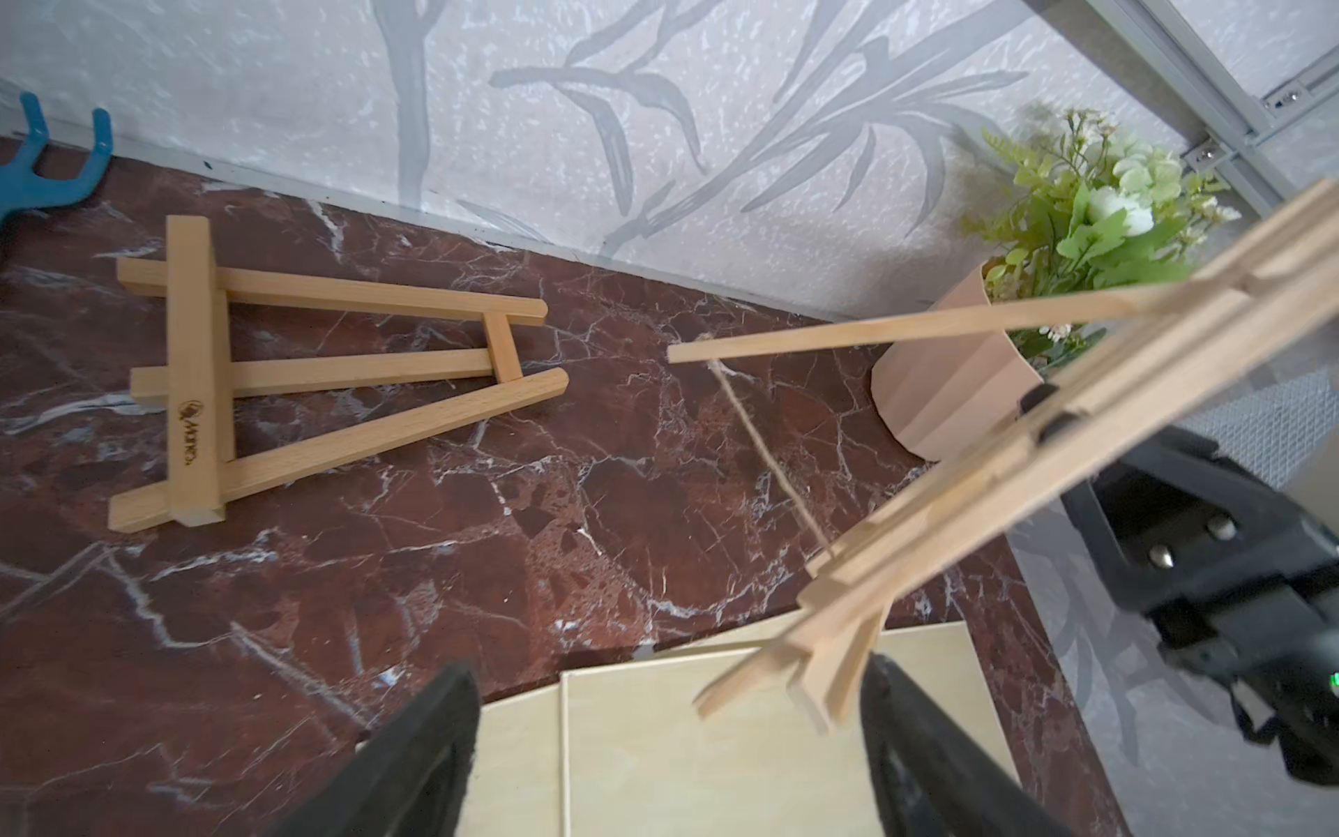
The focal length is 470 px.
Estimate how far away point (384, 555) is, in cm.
31.9
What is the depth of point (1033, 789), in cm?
48.2
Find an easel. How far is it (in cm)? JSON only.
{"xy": [197, 385], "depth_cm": 27.1}
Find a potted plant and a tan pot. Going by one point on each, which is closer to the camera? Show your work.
Potted plant: at (1109, 222), depth ~ 40.9 cm
Tan pot: at (946, 385), depth ~ 53.9 cm
Comparison: 40.9 < 53.9
Closer: potted plant
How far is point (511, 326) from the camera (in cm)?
44.0
